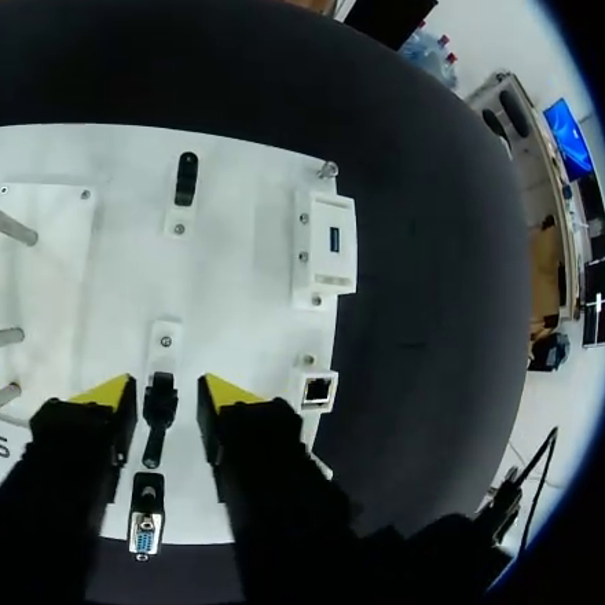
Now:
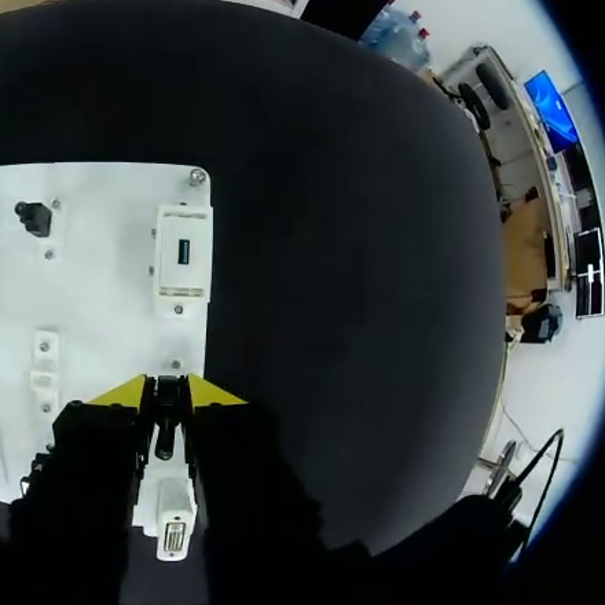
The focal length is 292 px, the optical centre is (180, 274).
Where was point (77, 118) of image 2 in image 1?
[195, 91]
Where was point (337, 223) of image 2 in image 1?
[425, 230]
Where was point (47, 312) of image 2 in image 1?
[169, 298]
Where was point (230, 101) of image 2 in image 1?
[338, 103]
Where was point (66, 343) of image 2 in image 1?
[190, 336]
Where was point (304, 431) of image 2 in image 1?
[392, 426]
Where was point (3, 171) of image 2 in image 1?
[110, 130]
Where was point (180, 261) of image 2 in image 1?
[332, 249]
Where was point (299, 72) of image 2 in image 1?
[385, 86]
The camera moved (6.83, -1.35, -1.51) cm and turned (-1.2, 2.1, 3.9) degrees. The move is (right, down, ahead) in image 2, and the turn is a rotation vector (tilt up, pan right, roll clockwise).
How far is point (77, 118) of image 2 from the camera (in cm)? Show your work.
Same point in image 1: (195, 91)
Lens distortion: too large to triangulate
Depth ≈ 17.6 cm
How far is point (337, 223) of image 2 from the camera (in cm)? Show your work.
Same point in image 1: (425, 230)
Lens distortion: too large to triangulate
Depth ≈ 18.5 cm
